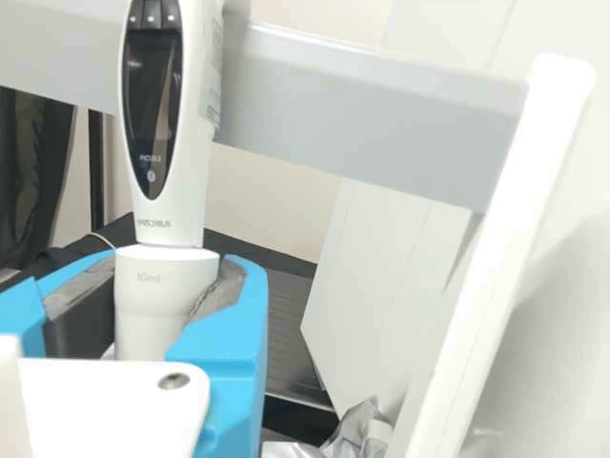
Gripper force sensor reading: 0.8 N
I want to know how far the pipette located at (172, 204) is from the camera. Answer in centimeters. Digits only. 11.3
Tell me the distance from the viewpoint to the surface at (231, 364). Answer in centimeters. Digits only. 7.6
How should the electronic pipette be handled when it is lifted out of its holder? It should be gripped firmly by its body and lifted gently, keeping it upright and avoiding pressure on the display and buttons.
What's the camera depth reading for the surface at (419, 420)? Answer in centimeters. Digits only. 18.0
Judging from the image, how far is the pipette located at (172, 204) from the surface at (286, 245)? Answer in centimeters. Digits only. 94.5
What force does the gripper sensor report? The gripper force sensor reports 0.8 N.
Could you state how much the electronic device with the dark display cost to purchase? The purchase price cannot be determined from the photograph.
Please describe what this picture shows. The picture shows a white handheld electronic pipette with a dark display held upright between bright blue parts, with a grey horizontal bar behind it and a slanted white post to the right.
